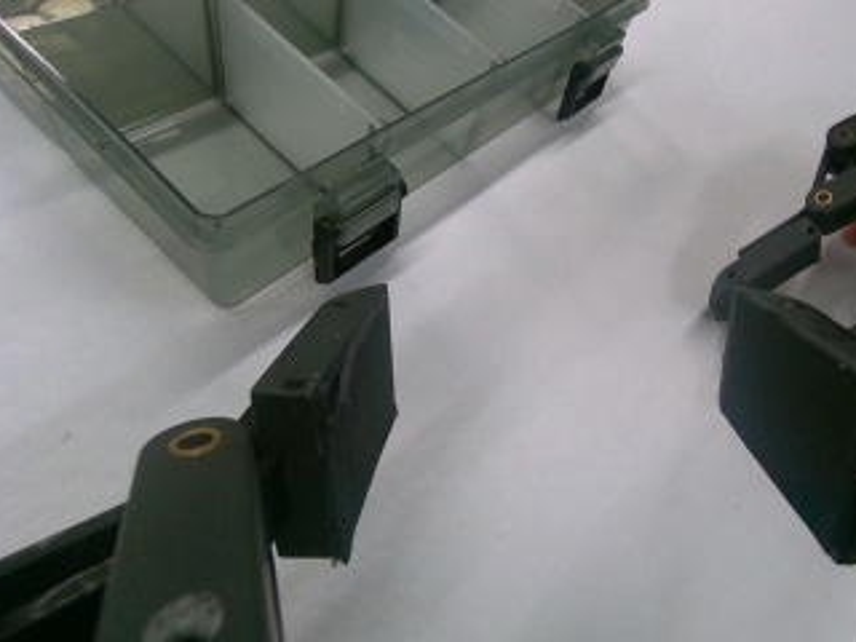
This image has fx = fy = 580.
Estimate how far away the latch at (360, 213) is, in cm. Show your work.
Physical size ≈ 2.8 cm
Edge pixels: (313, 245), (405, 185)
Apparent size = √((405 − 313)² + (245 − 185)²) = 110 px
Distance from the camera = focal length × physical size ÷ apparent size = 580 × 2.8 ÷ 110 = 14.8 cm
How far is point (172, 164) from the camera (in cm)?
16.7
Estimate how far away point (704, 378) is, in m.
0.190
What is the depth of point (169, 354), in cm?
14.2
